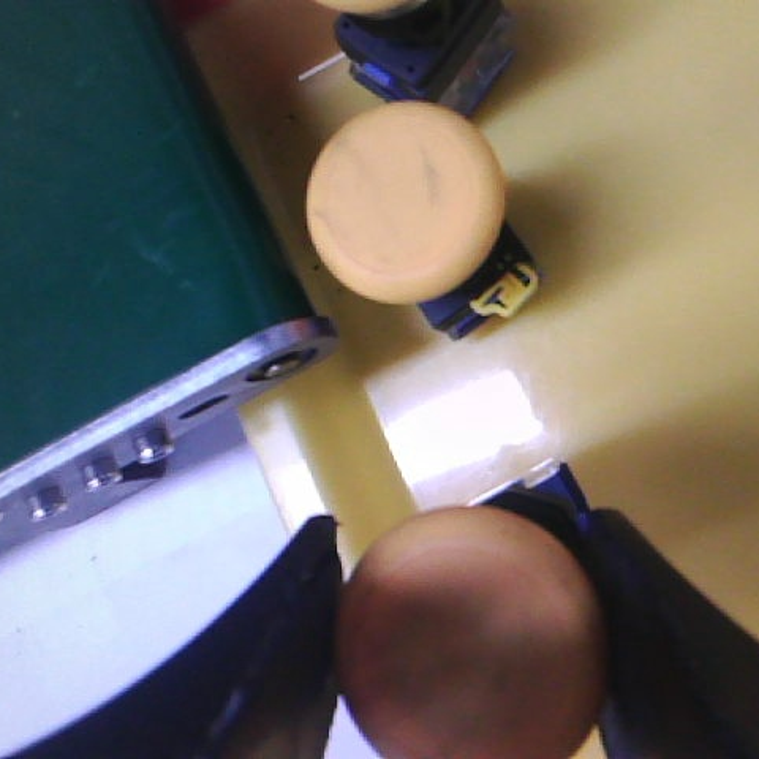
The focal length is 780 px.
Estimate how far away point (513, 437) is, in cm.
21.3
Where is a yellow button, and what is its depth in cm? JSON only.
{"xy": [405, 201], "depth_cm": 14.4}
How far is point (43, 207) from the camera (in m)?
0.168
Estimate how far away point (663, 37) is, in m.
0.214
